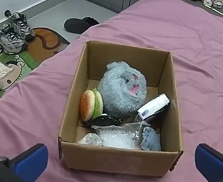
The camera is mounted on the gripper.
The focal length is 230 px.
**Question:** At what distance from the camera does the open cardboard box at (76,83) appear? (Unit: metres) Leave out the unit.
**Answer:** 0.330

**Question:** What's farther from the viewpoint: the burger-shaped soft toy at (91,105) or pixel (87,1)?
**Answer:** pixel (87,1)

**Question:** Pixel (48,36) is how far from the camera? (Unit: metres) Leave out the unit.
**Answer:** 1.295

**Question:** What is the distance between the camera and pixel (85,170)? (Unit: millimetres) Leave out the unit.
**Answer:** 322

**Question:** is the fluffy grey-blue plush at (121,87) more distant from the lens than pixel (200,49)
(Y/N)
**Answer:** N

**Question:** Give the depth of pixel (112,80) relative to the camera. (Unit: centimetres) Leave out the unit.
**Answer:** 35.9

